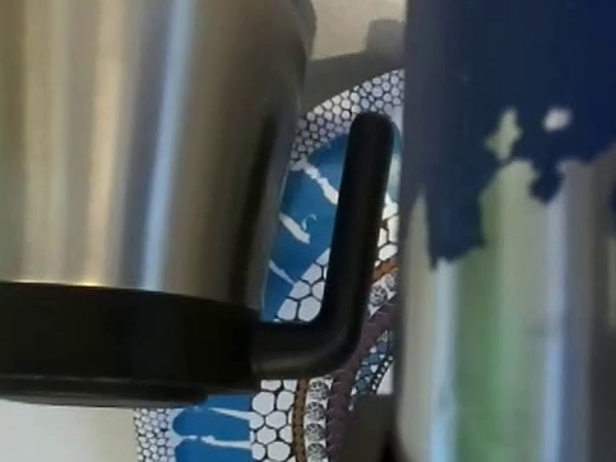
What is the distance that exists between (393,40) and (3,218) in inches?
8.23

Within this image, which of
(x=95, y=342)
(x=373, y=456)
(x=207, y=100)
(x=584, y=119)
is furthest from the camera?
(x=207, y=100)

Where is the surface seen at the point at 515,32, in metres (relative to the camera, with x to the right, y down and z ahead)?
(0.025, -0.024, 0.114)

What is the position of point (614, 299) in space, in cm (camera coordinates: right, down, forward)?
(3.6, 0.8, 10.5)

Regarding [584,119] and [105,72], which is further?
[105,72]

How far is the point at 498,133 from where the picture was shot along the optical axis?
0.115 metres

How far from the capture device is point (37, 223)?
350 mm

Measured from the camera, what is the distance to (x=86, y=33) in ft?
1.185

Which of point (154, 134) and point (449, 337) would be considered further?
point (154, 134)

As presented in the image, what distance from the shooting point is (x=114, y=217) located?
35.2 cm

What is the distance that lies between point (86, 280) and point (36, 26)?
0.312 feet

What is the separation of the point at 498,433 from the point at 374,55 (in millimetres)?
391

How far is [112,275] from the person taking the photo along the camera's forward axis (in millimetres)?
347

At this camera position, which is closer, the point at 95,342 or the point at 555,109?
the point at 555,109

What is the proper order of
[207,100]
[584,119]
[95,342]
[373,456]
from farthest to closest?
[207,100] > [95,342] > [373,456] > [584,119]

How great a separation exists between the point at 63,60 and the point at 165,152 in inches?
1.87

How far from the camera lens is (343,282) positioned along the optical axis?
0.401m

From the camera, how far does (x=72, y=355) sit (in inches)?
13.25

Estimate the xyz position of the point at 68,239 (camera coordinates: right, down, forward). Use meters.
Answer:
(-0.084, 0.004, 0.348)

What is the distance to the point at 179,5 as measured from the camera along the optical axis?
0.370 meters

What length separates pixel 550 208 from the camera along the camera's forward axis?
0.359 ft
